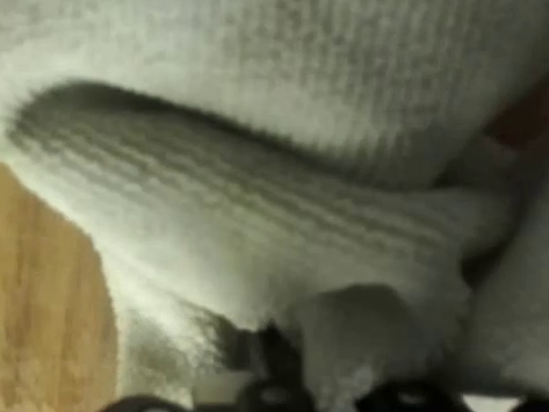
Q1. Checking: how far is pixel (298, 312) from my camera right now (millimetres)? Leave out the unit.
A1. 151

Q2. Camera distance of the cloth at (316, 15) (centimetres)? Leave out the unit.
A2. 13.8

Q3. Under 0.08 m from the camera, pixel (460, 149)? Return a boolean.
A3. False

